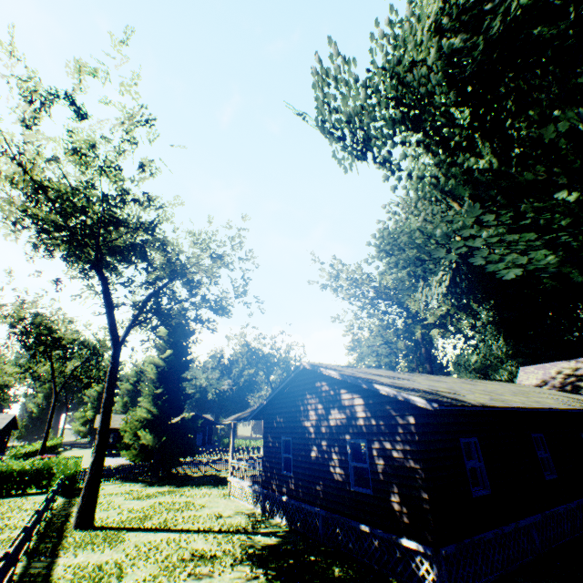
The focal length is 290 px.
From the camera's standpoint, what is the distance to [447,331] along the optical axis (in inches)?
1088

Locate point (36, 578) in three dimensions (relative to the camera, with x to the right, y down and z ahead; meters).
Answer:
(-7.62, 8.60, 8.73)

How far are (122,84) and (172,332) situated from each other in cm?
1316

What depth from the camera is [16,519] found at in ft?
48.3

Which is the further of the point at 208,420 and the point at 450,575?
the point at 208,420

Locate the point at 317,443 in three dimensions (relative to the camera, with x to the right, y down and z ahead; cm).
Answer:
(110, 640, 1230)

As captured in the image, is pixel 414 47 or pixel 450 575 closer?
pixel 414 47

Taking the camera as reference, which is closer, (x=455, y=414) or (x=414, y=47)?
(x=414, y=47)

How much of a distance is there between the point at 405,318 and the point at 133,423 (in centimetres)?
2848

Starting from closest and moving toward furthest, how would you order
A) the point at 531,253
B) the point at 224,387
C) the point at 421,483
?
the point at 421,483, the point at 531,253, the point at 224,387

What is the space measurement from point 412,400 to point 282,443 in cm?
862

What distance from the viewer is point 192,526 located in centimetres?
1322

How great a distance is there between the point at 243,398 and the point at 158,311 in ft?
208

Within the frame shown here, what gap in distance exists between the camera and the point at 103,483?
2425 cm

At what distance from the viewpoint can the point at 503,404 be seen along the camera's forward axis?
959 cm

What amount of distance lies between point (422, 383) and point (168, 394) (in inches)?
952

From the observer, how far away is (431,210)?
584 inches

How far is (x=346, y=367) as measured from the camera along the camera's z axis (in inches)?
549

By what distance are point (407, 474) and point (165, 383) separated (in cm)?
2492

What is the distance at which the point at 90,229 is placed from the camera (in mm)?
17656

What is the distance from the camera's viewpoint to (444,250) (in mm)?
11852

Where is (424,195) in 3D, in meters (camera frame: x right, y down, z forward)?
(5.27, -3.79, 11.51)

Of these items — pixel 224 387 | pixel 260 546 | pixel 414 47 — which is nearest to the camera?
pixel 414 47
